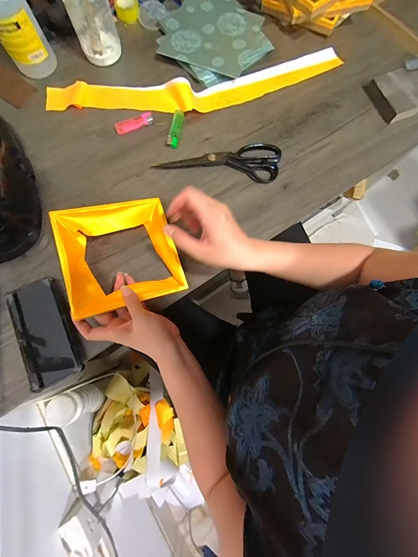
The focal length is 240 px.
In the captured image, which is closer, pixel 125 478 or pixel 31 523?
pixel 31 523

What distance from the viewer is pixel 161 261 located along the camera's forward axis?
1.368 ft

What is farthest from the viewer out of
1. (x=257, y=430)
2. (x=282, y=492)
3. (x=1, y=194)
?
(x=1, y=194)

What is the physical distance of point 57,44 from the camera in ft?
1.741

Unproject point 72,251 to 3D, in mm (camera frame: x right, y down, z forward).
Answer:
(-210, -41, 368)

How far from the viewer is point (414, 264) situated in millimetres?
288

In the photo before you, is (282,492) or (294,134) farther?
(294,134)

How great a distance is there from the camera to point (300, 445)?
0.204 meters

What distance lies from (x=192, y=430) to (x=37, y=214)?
0.433 meters

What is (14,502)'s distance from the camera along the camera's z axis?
46.6 cm

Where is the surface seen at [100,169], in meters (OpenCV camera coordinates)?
(-0.213, -0.214, 0.469)

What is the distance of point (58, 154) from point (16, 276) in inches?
9.70

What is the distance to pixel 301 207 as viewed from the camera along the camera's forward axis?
45.0 centimetres

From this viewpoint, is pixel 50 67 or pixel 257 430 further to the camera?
pixel 50 67

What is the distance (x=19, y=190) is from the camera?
39.7 centimetres

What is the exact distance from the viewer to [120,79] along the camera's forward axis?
509 mm

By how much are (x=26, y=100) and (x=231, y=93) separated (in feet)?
1.380

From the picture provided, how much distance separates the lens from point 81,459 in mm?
670

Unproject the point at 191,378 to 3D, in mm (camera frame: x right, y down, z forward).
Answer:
(-25, 143, 340)

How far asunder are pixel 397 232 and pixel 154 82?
1403 mm

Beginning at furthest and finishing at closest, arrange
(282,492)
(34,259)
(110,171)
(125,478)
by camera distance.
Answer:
(125,478)
(110,171)
(34,259)
(282,492)

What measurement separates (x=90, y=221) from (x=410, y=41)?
782 mm

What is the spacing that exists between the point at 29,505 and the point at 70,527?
106 mm
